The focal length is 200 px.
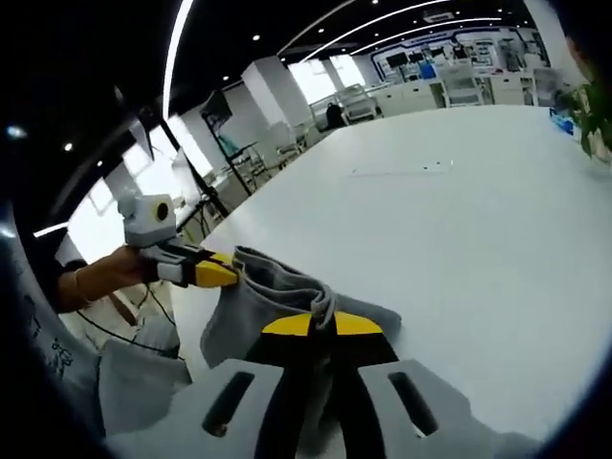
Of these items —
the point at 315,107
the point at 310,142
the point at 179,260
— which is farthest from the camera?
the point at 310,142

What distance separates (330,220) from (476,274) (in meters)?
0.286

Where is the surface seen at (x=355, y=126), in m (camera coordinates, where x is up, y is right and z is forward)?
(0.531, 0.210, 1.009)

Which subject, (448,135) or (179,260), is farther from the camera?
(448,135)

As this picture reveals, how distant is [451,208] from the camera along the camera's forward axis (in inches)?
10.38

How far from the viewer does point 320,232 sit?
1.267 ft

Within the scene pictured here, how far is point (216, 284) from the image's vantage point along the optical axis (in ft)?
0.654

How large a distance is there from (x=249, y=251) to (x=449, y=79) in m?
2.712

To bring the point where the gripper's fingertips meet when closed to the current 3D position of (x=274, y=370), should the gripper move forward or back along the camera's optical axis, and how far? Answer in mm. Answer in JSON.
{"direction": "back", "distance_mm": 74}

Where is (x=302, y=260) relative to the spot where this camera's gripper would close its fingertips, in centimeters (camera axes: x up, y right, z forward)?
(-0.8, -3.6, 21.8)

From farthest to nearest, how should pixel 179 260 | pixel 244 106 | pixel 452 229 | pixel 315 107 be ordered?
pixel 244 106, pixel 315 107, pixel 452 229, pixel 179 260

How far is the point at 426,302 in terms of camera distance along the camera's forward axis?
0.605 ft

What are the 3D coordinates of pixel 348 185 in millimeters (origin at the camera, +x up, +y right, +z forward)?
(92, 77, 484)

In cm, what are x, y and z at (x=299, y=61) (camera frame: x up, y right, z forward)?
(476.4, -50.1, 454.1)

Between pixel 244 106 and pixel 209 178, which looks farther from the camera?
pixel 244 106

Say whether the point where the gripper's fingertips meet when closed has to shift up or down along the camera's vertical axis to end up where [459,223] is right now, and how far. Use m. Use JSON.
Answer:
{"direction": "up", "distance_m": 0.056}

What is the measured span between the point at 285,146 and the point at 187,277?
3.467 metres

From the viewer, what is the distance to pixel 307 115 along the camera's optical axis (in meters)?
4.263

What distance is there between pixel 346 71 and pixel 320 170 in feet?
22.436

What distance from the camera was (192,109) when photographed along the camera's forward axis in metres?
3.698

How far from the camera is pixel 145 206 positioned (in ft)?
0.619

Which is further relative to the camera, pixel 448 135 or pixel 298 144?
pixel 298 144

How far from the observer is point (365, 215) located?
1.182 feet

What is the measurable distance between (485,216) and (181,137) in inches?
206.74

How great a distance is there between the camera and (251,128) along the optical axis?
14.855 feet

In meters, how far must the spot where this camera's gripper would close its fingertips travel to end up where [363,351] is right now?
0.061

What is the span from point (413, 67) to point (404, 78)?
0.466 metres
